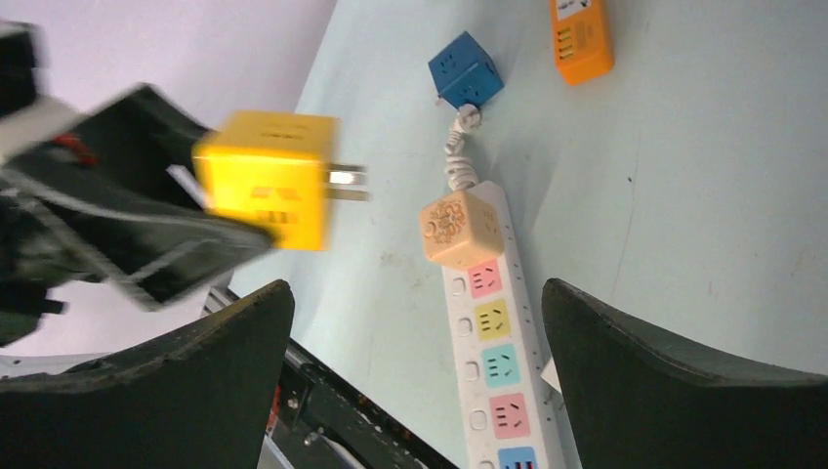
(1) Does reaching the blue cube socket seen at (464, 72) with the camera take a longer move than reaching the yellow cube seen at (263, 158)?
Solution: yes
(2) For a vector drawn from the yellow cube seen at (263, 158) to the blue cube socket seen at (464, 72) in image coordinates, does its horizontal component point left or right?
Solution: right
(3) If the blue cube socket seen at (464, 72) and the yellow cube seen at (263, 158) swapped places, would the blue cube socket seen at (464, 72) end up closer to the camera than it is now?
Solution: yes
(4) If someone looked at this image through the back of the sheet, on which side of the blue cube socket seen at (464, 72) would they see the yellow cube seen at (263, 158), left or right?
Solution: right
